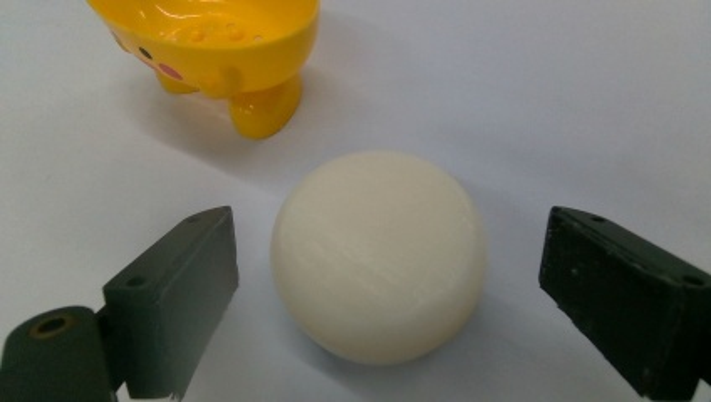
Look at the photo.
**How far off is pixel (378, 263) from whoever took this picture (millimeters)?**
Around 101 mm.

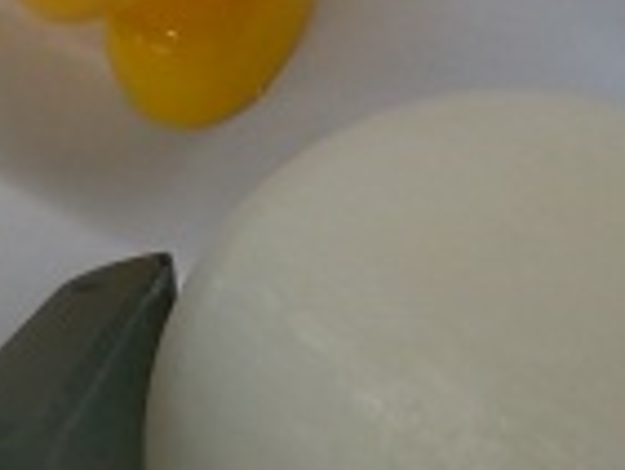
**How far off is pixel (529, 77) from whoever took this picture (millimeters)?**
Around 157 mm.

